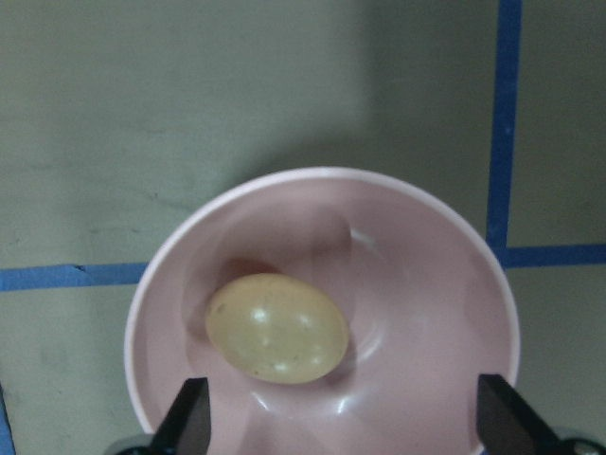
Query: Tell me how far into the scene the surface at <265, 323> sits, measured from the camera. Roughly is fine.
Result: Around 17 centimetres
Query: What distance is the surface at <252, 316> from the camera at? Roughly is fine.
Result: Around 17 centimetres
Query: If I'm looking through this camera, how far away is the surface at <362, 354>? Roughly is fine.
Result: Around 20 centimetres
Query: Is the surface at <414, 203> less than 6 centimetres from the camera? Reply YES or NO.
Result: NO
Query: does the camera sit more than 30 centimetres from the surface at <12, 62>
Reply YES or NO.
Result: NO
